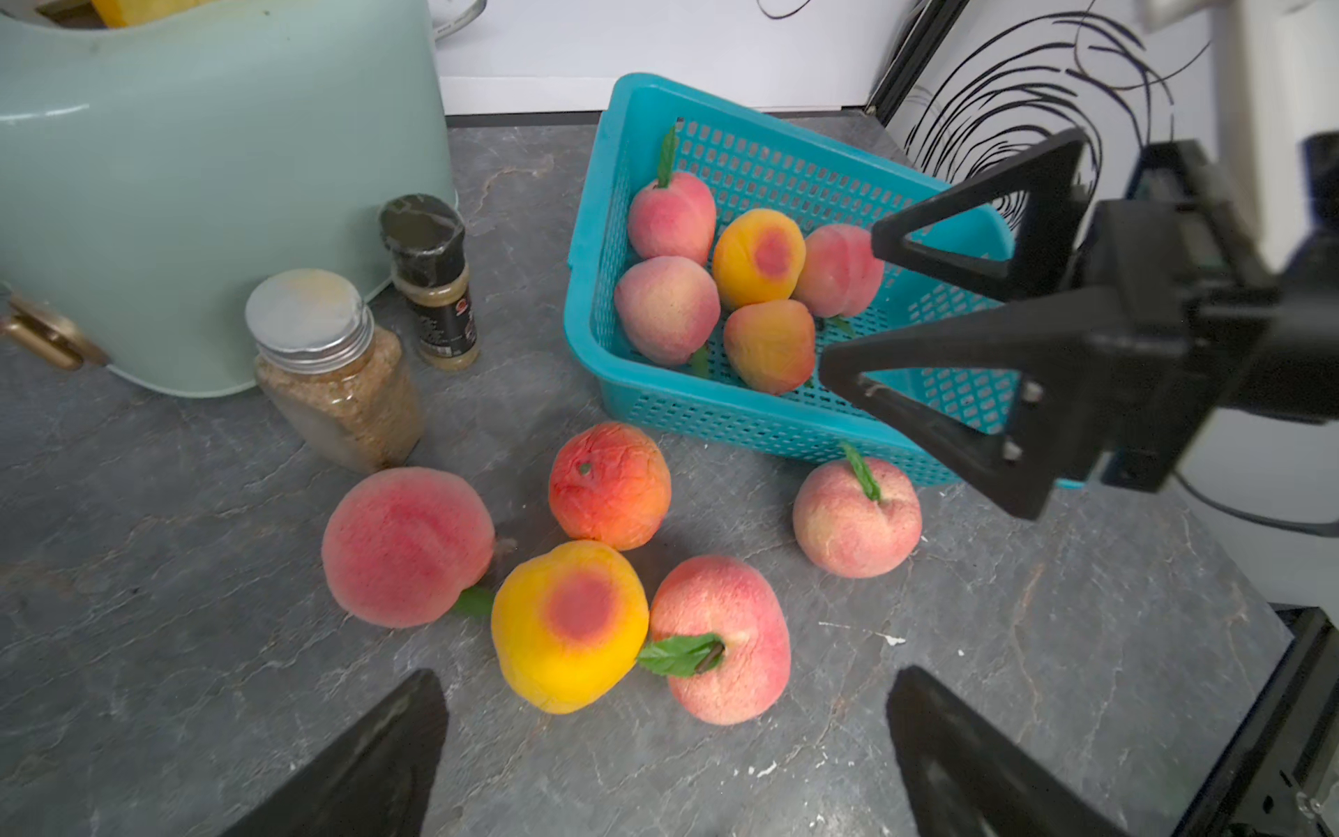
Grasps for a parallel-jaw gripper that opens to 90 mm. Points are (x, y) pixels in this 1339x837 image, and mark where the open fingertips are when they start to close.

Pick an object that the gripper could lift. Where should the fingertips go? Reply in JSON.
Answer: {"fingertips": [[635, 717], [658, 541]]}

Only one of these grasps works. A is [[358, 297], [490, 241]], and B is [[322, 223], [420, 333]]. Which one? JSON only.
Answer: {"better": "A", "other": "slips"}

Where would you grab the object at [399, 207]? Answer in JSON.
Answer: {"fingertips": [[368, 272], [487, 262]]}

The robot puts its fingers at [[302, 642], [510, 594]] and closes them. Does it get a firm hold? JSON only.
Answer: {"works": false, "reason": "slips"}

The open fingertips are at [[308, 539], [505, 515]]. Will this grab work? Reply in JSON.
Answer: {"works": true}

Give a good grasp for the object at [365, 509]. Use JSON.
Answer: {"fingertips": [[314, 543], [501, 529]]}

